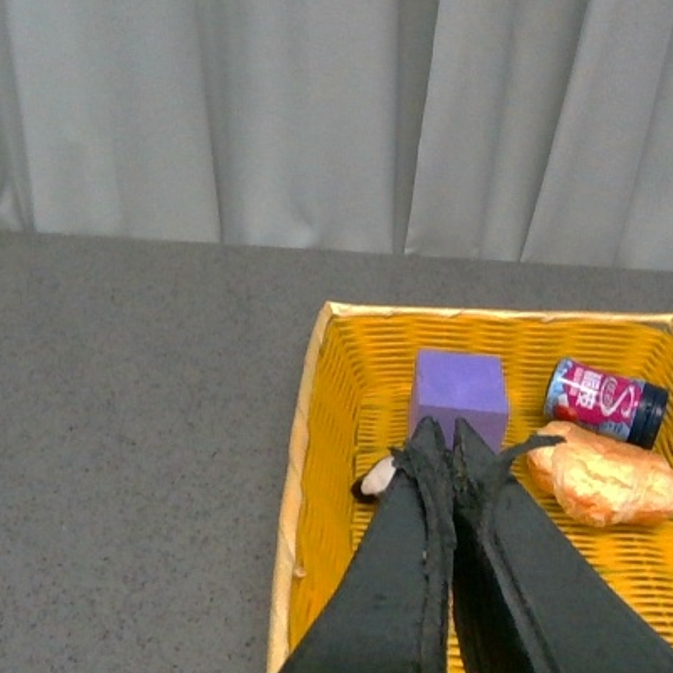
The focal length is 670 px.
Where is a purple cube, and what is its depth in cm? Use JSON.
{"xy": [460, 393], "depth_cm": 43.0}
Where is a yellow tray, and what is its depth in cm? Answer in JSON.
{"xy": [307, 462], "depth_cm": 38.6}
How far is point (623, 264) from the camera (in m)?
0.728
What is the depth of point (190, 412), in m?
0.503
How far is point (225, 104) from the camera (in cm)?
65.0
